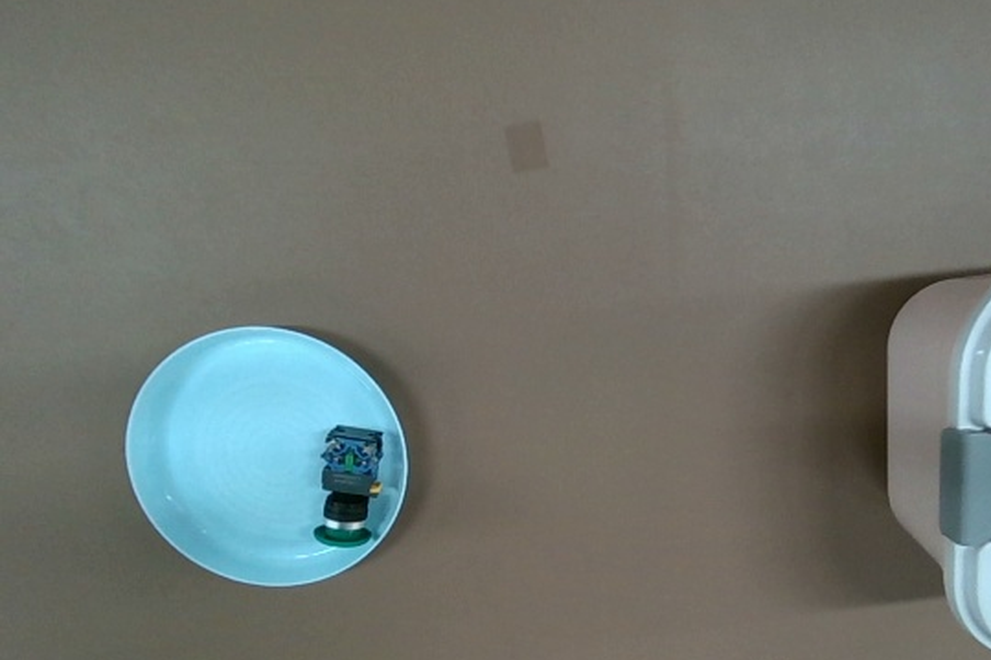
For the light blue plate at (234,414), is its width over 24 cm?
No
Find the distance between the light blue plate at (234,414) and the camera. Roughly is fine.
The camera is 19 in from the light blue plate at (234,414).
